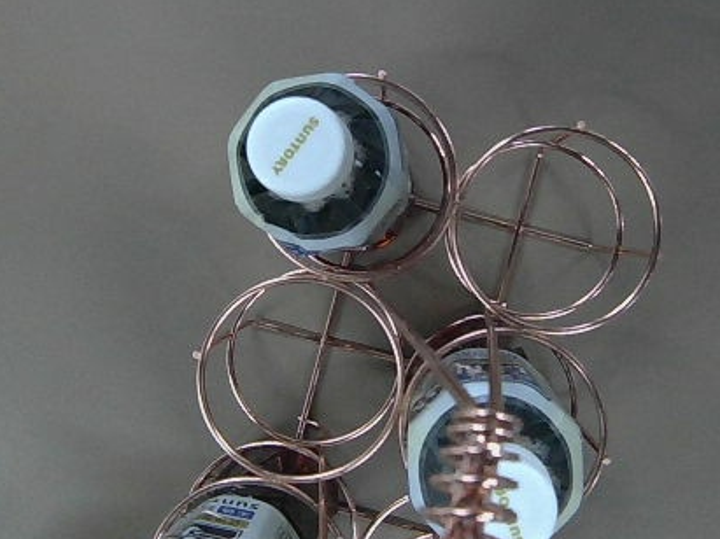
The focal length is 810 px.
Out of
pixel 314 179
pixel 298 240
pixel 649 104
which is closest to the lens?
pixel 314 179

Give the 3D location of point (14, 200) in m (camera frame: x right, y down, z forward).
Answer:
(-0.192, -0.039, 0.458)

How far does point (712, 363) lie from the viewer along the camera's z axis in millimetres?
442

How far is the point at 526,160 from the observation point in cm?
44.2

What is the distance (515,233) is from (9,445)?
0.304 metres

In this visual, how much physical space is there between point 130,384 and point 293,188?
0.838 ft

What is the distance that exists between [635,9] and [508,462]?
289mm

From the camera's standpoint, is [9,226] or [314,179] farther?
[9,226]

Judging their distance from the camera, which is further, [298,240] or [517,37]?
[517,37]

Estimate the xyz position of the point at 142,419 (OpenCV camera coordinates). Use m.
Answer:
(-0.120, 0.083, 0.461)

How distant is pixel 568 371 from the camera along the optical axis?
44.3cm

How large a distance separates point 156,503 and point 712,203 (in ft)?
1.137

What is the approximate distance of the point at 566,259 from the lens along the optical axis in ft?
1.455

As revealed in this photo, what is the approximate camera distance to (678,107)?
43.5 centimetres

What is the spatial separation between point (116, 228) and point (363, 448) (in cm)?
18.3

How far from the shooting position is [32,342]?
1.515ft

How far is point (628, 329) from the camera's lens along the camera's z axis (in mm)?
444

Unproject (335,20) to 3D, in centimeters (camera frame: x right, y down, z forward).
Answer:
(-1.4, -13.8, 44.3)

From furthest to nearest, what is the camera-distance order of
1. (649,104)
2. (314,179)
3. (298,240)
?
(649,104) → (298,240) → (314,179)

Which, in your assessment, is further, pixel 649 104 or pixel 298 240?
pixel 649 104

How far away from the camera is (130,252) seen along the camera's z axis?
17.96 inches

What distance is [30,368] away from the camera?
0.463 metres

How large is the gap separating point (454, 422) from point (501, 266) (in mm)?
187
